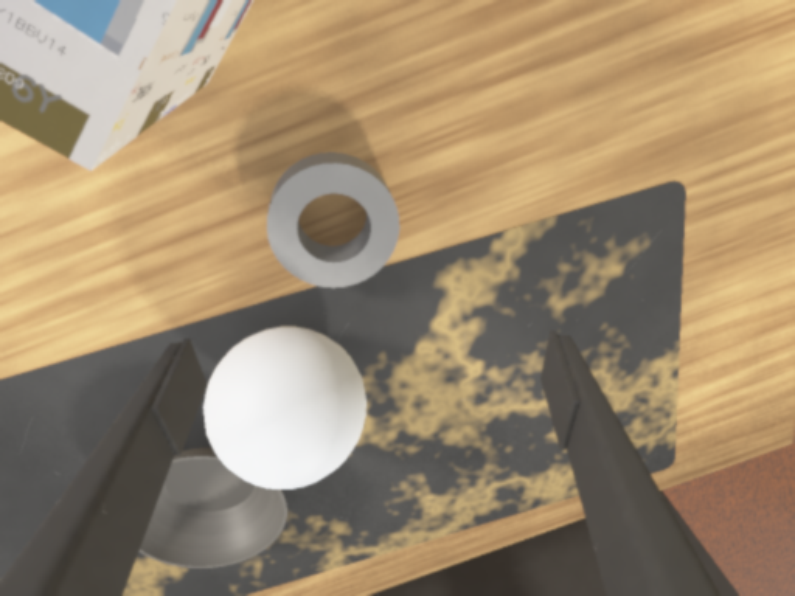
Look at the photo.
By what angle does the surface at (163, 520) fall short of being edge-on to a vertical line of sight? 41°
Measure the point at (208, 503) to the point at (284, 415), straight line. 14.0 centimetres
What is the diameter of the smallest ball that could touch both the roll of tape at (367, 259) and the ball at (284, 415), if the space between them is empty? 2.2 centimetres
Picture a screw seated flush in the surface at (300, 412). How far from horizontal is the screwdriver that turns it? 54°
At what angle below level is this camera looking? 60°
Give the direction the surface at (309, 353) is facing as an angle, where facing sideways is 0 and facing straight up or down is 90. 10°
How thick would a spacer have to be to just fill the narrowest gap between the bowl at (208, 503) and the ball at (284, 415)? 1.1 centimetres
